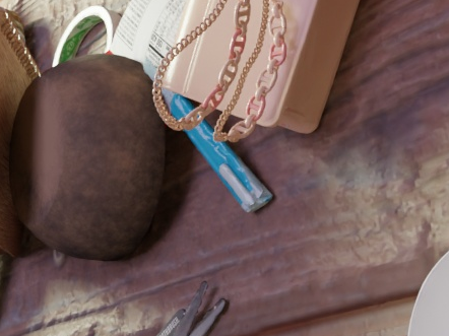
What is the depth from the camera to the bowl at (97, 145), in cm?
72.3
